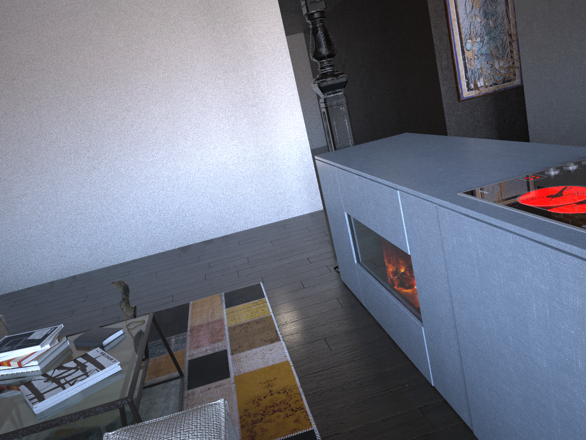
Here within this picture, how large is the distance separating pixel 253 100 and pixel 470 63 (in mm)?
2309

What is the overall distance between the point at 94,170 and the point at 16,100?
913 mm

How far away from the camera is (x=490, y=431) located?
1.56 metres

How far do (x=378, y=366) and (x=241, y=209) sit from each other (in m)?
3.24

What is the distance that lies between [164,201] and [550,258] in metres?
4.48

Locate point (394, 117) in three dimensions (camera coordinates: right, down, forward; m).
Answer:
(1.37, -1.43, 6.87)

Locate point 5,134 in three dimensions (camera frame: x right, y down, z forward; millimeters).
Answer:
(-2681, -828, 4731)

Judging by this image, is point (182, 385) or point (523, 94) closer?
point (182, 385)

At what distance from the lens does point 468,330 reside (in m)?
1.52

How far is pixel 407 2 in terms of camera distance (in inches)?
220

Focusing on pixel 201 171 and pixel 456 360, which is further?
pixel 201 171

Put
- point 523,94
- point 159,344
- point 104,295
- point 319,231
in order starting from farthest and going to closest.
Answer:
point 523,94
point 319,231
point 104,295
point 159,344

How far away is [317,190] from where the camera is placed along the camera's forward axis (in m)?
5.36

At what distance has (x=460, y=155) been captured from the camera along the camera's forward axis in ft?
6.74

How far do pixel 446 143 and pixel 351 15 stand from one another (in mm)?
5752

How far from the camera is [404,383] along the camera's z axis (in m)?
2.09

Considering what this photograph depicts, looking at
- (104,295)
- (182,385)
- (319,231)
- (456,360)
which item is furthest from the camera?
(319,231)

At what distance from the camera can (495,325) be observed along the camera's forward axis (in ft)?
4.38

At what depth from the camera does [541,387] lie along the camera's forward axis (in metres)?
1.19

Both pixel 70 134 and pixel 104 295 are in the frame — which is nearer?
pixel 104 295

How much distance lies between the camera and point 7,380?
2.01m

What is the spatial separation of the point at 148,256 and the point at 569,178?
4417 mm

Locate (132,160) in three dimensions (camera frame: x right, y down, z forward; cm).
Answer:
(-157, -61, 498)
